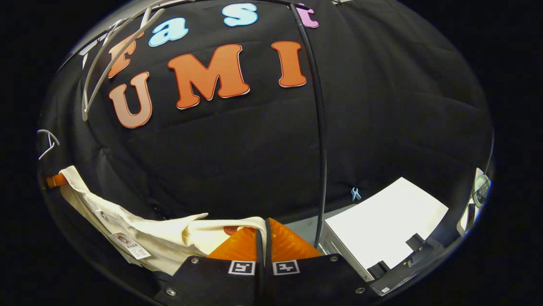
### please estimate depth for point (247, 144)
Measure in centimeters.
85.3 cm.

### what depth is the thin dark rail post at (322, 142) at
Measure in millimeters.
370 mm.

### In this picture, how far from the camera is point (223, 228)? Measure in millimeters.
126 mm.

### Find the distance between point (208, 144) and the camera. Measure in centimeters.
79.6 cm.

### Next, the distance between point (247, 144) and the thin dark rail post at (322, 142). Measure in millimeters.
550 mm.

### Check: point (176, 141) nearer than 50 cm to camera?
No.

